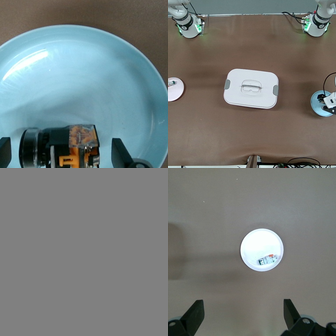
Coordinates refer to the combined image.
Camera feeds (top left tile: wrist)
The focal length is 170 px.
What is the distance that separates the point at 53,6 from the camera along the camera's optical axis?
141 millimetres

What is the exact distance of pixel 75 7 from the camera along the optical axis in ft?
0.47

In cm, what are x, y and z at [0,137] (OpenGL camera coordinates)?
(-8.1, -5.2, -16.0)

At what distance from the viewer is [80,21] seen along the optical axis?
14.6cm

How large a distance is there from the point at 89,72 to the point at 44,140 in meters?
0.07

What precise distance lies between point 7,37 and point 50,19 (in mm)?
40

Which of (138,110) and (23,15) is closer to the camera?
(23,15)

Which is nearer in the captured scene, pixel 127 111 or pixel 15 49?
pixel 15 49

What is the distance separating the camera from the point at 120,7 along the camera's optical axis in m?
0.14

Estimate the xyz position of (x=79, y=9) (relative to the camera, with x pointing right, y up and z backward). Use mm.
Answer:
(-4, 63, -143)

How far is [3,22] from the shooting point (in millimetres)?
141

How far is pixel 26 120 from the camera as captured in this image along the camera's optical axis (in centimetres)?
15.9

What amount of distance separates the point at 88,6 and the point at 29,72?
7.6 centimetres

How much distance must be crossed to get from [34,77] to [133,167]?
0.333 feet

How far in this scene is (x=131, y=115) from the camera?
0.16 meters

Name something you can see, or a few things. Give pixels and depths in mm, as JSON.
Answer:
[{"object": "pale blue plate", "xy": [61, 71], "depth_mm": 148}, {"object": "orange switch", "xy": [60, 150], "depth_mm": 136}]

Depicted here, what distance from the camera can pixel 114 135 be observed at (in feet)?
0.55
